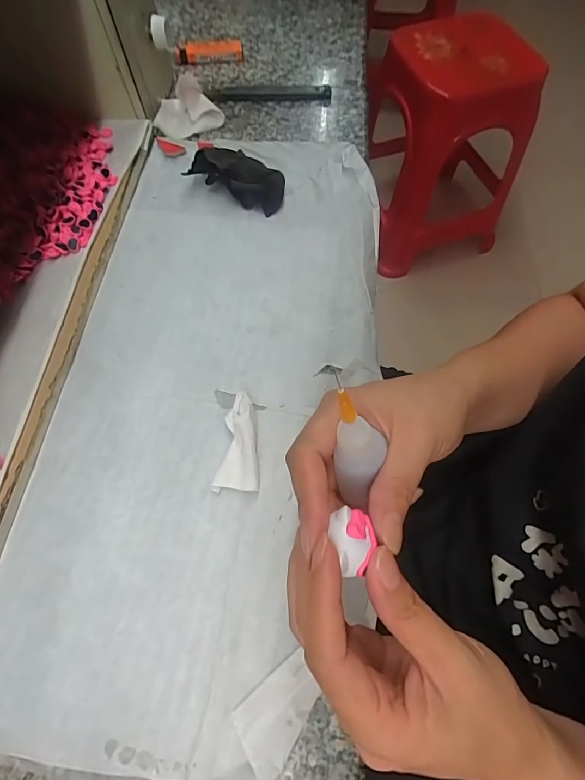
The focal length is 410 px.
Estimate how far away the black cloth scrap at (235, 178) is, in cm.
38.0
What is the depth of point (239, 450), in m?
0.273
